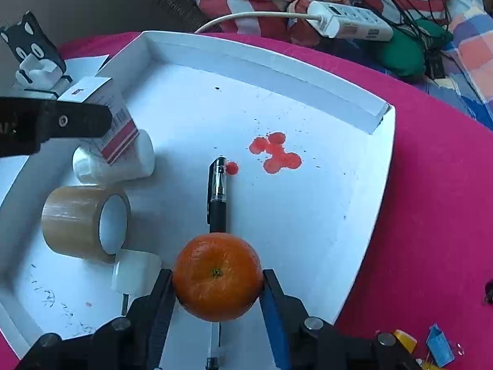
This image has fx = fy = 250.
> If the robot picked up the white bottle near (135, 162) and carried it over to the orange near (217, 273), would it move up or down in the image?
down
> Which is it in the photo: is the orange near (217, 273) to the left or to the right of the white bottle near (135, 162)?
right
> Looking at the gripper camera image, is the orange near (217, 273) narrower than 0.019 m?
no
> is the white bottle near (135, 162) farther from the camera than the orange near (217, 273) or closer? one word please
farther
